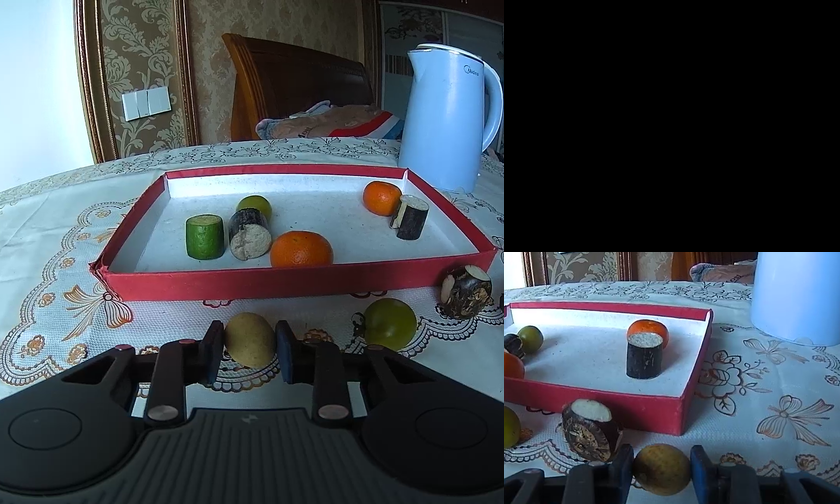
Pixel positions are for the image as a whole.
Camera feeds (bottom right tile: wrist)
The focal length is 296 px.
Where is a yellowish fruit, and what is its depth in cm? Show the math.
Pixel: (662, 473)
Edge pixels: (661, 443), (661, 496)
Span in pixels = 496 - 443 = 53 px
True span ≈ 2.4 cm
Distance from the camera = focal length · true span / span in pixels = 296 · 2.4 / 53 = 13.4 cm
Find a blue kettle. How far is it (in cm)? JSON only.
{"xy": [809, 259], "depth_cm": 30.2}
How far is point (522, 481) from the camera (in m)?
0.08
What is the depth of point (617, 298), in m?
0.51
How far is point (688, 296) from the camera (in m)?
0.52
